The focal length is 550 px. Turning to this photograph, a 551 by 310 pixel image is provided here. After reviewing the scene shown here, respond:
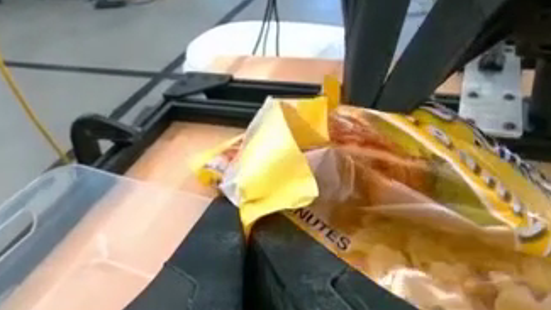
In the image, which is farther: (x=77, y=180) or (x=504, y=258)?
(x=77, y=180)

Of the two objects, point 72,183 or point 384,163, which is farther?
point 72,183

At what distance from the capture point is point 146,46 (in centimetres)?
298.7

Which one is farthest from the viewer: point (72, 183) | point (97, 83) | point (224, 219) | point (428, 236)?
point (97, 83)

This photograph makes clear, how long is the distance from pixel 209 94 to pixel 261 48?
21.94 inches

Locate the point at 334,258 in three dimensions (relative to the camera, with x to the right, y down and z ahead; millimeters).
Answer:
(8, 15, 81)

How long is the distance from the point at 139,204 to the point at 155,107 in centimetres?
14.6

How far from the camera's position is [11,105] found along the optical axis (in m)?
2.500

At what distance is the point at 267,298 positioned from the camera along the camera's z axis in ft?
0.270

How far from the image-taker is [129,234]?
1.408 ft

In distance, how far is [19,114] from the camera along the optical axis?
7.958 ft

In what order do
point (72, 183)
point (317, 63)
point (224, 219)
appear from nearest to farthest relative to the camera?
point (224, 219) → point (72, 183) → point (317, 63)

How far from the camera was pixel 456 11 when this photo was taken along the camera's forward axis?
0.125 m

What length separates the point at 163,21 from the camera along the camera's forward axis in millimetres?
3307

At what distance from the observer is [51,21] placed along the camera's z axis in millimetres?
3519

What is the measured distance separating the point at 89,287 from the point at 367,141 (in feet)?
1.060

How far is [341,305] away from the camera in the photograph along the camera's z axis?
2.64 inches

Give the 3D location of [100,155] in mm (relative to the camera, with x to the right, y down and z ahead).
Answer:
(-180, 0, 547)

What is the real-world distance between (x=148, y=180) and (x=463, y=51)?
1.313 feet

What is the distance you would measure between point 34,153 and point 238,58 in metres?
1.687

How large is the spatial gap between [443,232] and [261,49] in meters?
1.046

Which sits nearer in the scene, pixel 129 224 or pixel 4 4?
pixel 129 224

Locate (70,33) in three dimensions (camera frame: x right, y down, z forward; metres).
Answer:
(-1.291, -0.769, 3.286)
